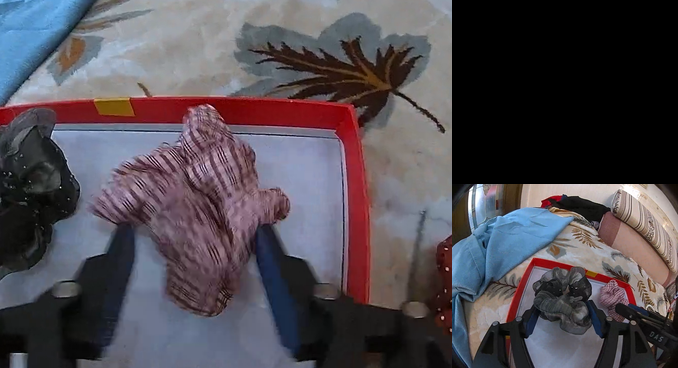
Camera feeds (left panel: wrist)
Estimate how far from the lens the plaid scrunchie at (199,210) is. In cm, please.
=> Looks like 13.0 centimeters.
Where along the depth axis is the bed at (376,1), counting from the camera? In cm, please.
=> Close to 21.4 centimeters.
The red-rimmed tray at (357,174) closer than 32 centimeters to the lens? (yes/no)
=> Yes.
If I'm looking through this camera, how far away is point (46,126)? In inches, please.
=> That's 5.8 inches.
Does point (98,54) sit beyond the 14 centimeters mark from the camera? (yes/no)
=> Yes.
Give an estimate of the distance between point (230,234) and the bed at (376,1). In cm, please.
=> ~23.6 centimeters
